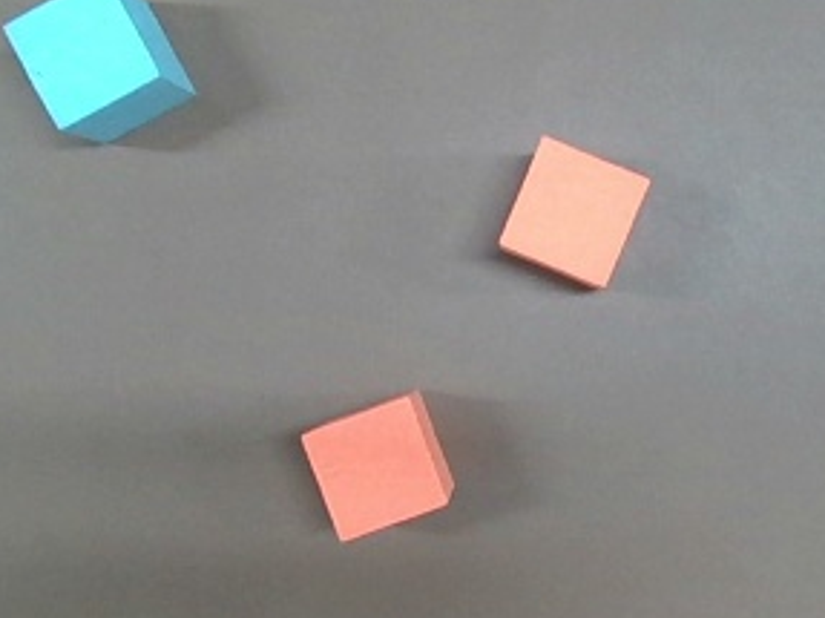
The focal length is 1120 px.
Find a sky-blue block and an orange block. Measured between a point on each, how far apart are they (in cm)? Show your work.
Sky-blue block: pixel (102, 67), depth ≈ 55.2 cm
Orange block: pixel (582, 199), depth ≈ 55.8 cm
Gap across the image ≈ 24.8 cm
Depth gap = 55.8 − 55.2 = 0.6 cm
Total distance = √(gap across the image² + depth gap²) = √(24.8² + 0.6²) = 24.8 cm
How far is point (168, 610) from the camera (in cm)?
63.5
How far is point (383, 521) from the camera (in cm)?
57.0
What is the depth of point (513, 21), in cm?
61.3
